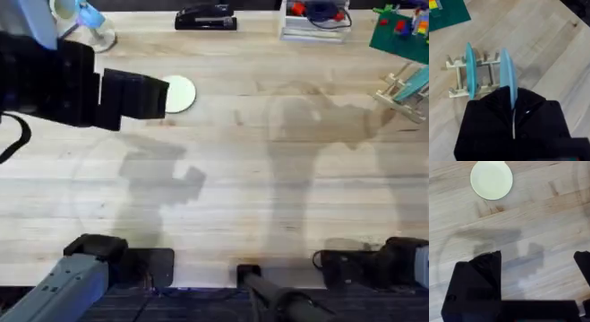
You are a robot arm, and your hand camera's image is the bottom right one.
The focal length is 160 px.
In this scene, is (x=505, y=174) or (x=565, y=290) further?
(x=565, y=290)

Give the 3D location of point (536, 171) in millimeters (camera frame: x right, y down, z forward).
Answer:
(76, -198, 470)

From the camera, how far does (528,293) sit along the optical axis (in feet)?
1.528

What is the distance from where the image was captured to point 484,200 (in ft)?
1.466

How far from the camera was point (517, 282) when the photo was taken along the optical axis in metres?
0.461

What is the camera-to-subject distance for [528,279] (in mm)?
466

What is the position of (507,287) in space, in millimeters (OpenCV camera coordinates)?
(-5, 130, 457)

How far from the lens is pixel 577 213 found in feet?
1.603

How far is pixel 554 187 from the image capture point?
1.569 feet

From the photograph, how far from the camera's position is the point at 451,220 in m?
0.433

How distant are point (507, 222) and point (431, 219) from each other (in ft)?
0.672

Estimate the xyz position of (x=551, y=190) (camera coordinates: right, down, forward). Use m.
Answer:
(0.121, -0.147, 0.477)

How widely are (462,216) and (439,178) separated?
11.7 cm

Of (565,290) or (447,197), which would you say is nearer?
(447,197)

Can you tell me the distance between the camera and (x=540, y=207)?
1.547 ft

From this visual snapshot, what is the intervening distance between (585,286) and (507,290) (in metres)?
0.233

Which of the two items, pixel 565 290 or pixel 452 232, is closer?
pixel 452 232

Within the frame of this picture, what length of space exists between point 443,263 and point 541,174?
37.1cm

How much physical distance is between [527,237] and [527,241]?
10mm

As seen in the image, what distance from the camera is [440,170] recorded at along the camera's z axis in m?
0.429

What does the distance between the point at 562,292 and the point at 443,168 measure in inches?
18.83
